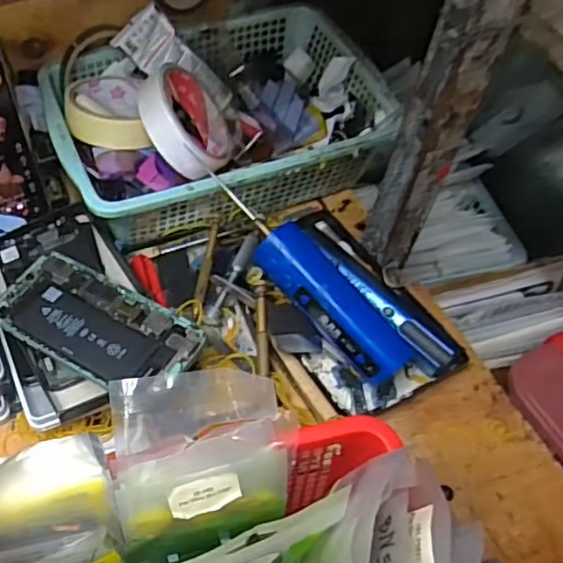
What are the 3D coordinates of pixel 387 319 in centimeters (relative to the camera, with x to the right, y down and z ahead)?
(7.3, 3.2, 47.3)

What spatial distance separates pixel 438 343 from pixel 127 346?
0.217 m

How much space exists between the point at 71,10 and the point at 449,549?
492 millimetres

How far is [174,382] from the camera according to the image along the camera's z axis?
1.270ft

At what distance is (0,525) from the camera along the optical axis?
10.71 inches

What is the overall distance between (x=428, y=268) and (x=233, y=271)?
25.4cm

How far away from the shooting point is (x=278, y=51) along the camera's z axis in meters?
0.641

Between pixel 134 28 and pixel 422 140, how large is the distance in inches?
10.21

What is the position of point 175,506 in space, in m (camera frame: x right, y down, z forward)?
(-0.050, 0.108, 0.278)

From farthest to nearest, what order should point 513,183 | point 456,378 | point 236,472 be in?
point 513,183, point 456,378, point 236,472

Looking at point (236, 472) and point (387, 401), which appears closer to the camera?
point (236, 472)

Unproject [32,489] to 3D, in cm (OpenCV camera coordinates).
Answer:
(-12.1, 10.1, 27.3)

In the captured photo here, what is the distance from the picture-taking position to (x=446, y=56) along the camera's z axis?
1.330 ft

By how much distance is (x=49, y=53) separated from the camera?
1.773 ft

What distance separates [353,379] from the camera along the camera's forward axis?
466 millimetres

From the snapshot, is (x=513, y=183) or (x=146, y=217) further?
(x=513, y=183)

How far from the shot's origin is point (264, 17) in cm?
61.2

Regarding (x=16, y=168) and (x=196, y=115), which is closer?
(x=16, y=168)

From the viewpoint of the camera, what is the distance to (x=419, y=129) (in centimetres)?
44.1

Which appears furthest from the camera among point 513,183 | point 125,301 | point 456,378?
point 513,183

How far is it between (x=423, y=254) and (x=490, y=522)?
32.7 cm

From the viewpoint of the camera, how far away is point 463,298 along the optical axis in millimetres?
649

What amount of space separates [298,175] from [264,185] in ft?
0.106
